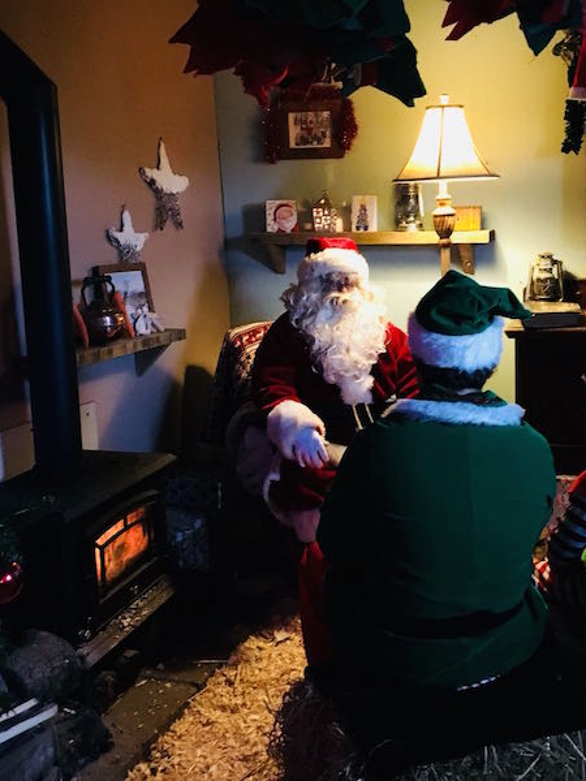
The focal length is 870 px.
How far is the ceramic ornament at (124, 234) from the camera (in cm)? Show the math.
Edge pixels: (124, 205), (137, 262)
True size ≈ 23.0 cm
Size in the image = √((137 − 124)² + (262 − 205)²) = 58 px
Distance from the camera = focal length × true size ÷ size in the image = 870 × 23.0 ÷ 58 = 345.0 cm
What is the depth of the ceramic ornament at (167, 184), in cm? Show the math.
Edge pixels: (158, 139), (183, 227)
True size ≈ 39.0 cm
Size in the image = √((183 − 158)² + (227 − 139)²) = 91 px
Distance from the camera = focal length × true size ÷ size in the image = 870 × 39.0 ÷ 91 = 372.9 cm
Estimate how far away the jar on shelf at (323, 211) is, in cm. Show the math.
Edge pixels: (324, 190), (326, 232)
True size ≈ 19.7 cm
Size in the image = √((326 − 324)² + (232 − 190)²) = 42 px
Distance from the camera = focal length × true size ÷ size in the image = 870 × 19.7 ÷ 42 = 408.1 cm
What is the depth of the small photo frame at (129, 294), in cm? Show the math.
Edge pixels: (119, 263), (140, 335)
True size ≈ 29.4 cm
Size in the image = √((140 − 119)² + (335 − 263)²) = 75 px
Distance from the camera = focal length × true size ÷ size in the image = 870 × 29.4 ÷ 75 = 341.0 cm
